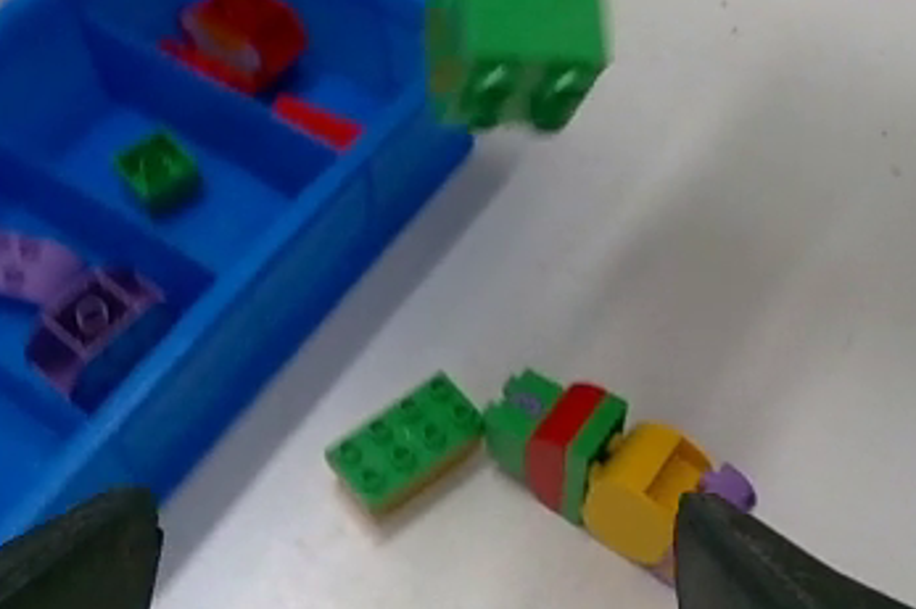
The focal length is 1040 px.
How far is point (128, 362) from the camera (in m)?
0.457
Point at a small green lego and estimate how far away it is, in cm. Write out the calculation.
Pixel: (159, 170)
Edge pixels: (140, 140), (179, 203)
Size in the image = √((179 - 140)² + (203 - 140)²) = 74 px
True size ≈ 3.9 cm
Distance = focal length · true size / size in the image = 1040 · 3.9 / 74 = 54.8 cm
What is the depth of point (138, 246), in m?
0.468
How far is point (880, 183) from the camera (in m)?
0.542
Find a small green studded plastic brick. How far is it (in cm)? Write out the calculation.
Pixel: (410, 441)
Edge pixels: (348, 487), (470, 404)
Size in the image = √((470 - 348)² + (487 - 404)²) = 148 px
True size ≈ 6.3 cm
Distance = focal length · true size / size in the image = 1040 · 6.3 / 148 = 44.3 cm
